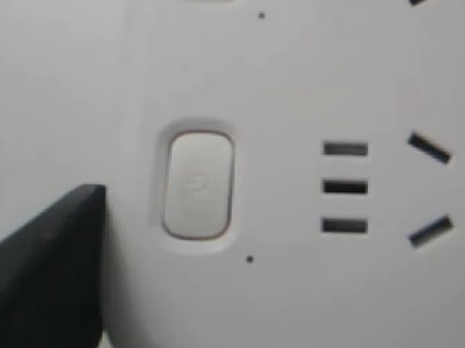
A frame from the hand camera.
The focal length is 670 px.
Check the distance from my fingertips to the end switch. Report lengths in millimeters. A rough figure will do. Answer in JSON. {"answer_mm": 30}
